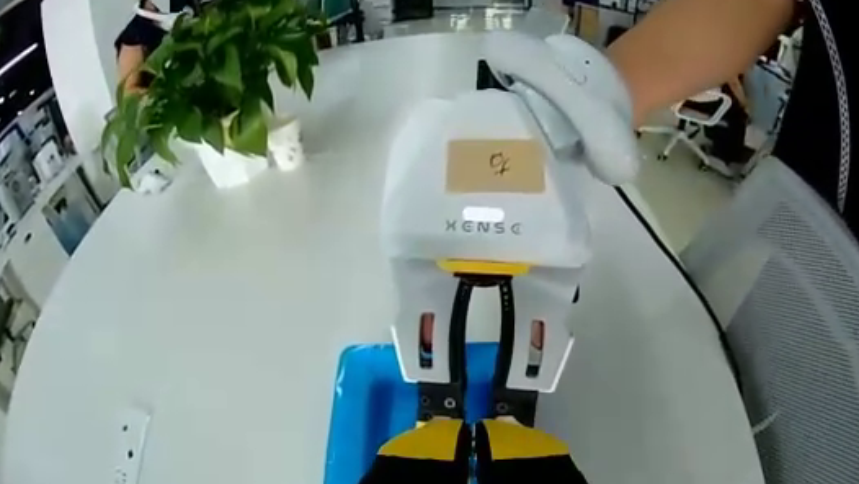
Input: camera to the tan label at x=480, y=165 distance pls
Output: 0.089 m.
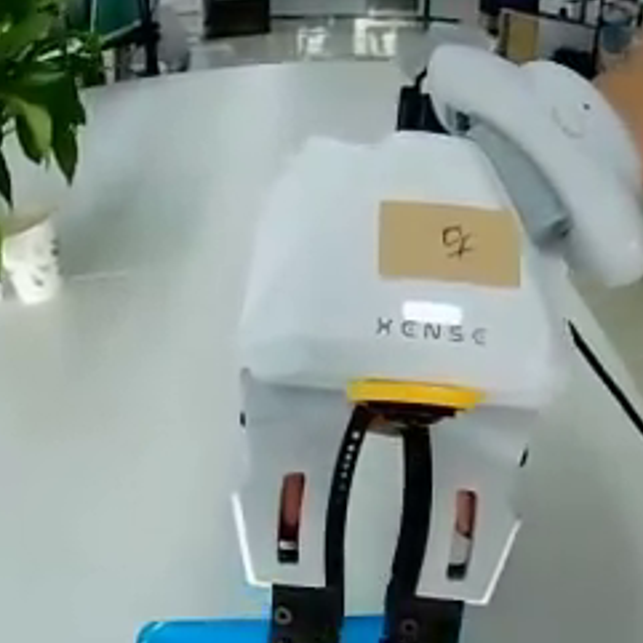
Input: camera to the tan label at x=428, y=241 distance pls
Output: 0.096 m.
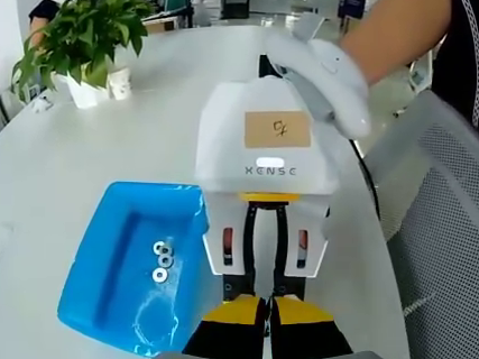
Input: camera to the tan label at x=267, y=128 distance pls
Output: 0.091 m.
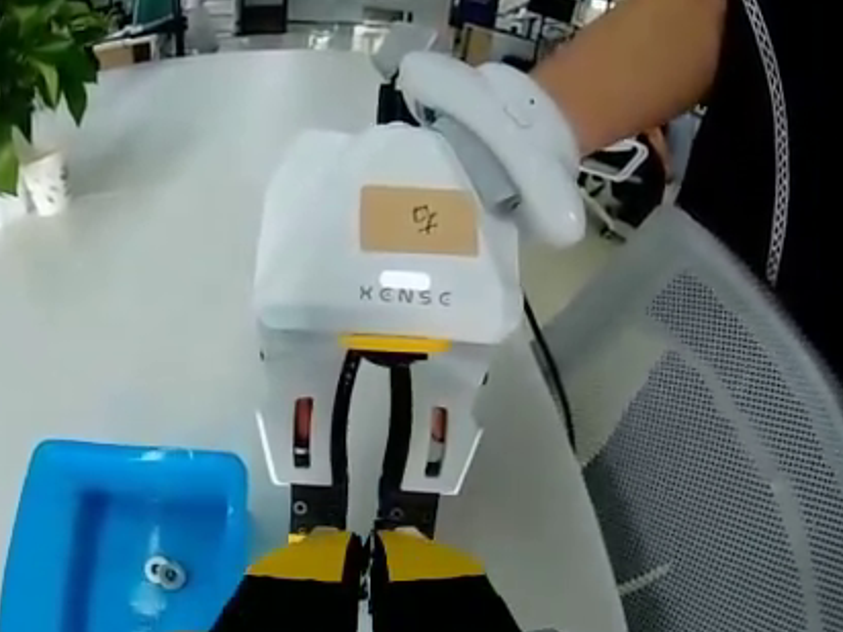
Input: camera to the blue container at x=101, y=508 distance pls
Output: 0.207 m.
